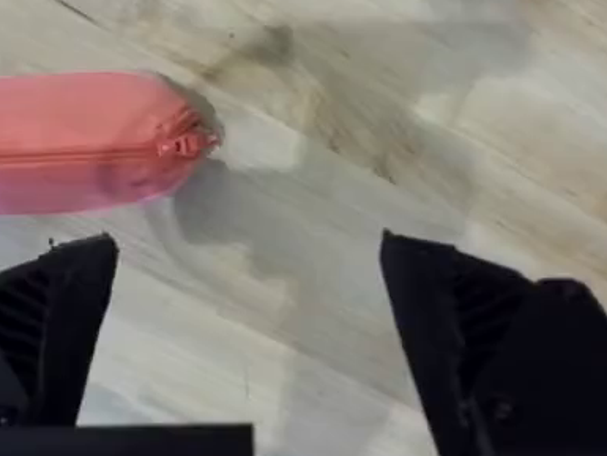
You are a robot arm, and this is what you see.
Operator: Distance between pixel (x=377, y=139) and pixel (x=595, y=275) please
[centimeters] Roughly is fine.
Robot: 18
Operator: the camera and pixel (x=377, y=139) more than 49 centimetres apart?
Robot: no
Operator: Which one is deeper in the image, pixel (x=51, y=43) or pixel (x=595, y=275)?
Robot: pixel (x=595, y=275)
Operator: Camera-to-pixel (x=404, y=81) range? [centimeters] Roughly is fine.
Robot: 38
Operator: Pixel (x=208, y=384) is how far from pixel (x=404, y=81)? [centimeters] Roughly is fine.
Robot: 25
